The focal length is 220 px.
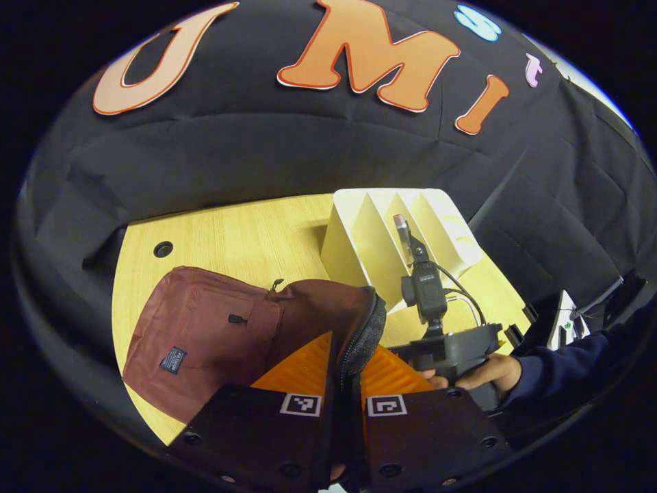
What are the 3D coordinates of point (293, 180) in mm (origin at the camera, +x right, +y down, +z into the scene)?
(-97, -203, 565)

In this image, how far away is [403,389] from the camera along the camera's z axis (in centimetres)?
7.2

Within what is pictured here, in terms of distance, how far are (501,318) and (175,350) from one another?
0.78m

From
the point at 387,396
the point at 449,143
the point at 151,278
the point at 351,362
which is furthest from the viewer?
the point at 449,143

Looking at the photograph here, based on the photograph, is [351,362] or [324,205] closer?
[351,362]

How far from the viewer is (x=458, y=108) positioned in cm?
41.0

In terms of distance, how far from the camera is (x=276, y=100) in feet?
1.06

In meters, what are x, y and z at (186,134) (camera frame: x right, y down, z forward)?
(-0.288, -0.255, 0.315)

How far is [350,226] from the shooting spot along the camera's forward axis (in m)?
0.50

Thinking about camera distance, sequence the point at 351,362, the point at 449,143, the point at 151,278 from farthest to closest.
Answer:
the point at 449,143 → the point at 151,278 → the point at 351,362

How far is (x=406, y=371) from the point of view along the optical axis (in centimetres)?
8.7

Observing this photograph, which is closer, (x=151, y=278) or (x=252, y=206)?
(x=151, y=278)

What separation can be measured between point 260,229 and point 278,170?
175 mm

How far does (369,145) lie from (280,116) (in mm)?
249

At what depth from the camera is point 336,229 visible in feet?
1.33

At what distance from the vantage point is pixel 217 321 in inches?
11.44

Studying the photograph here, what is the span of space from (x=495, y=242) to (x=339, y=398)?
4.380ft

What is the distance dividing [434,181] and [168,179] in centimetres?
86.9

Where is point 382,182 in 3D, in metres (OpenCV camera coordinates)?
(0.177, -0.243, 0.685)

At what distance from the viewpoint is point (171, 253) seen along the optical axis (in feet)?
1.43

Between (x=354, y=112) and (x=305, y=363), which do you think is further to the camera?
(x=354, y=112)

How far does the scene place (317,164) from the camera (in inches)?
20.91

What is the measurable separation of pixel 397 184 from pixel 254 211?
0.49 metres
